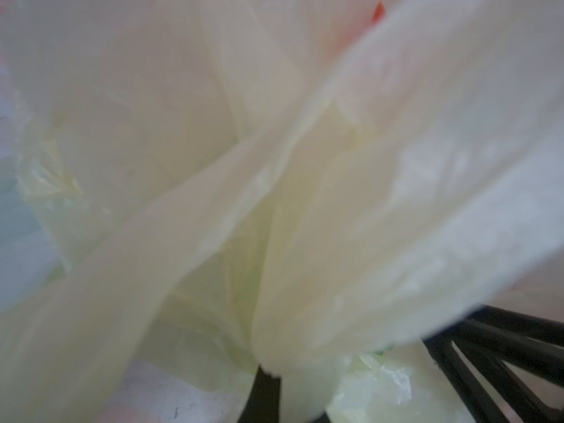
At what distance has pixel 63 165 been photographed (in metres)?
0.10

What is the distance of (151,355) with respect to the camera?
0.400ft

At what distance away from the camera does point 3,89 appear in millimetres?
95

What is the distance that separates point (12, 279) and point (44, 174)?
40 mm

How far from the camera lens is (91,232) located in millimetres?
111

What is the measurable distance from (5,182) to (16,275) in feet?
0.11

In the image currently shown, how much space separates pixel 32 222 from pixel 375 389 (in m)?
0.18

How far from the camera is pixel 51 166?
0.10 m

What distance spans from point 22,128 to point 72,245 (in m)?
0.05

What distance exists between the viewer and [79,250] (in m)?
0.11

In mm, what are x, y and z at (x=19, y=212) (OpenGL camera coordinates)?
(-102, 0, -94)

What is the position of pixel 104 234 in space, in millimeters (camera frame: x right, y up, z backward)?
(-84, -10, -115)

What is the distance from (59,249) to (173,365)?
0.07 meters

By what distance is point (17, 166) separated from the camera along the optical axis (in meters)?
0.10

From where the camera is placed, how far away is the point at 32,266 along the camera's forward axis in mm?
95

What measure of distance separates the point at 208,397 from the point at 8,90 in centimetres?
15.6

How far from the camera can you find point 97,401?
0.11 metres

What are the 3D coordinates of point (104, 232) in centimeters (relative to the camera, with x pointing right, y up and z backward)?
(-8.4, -0.9, -11.5)
